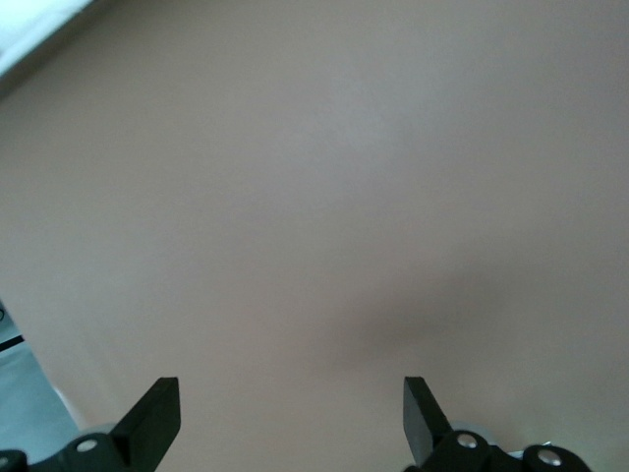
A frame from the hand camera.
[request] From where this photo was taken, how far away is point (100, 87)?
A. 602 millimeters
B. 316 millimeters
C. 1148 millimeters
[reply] A
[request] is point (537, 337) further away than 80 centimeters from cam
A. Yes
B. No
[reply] B
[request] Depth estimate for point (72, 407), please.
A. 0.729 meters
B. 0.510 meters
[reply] A
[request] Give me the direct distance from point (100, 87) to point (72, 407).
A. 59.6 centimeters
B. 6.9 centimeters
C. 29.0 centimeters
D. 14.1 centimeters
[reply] A
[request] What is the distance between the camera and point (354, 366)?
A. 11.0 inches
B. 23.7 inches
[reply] B
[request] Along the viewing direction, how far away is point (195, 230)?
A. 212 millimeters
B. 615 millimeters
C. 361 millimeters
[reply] B
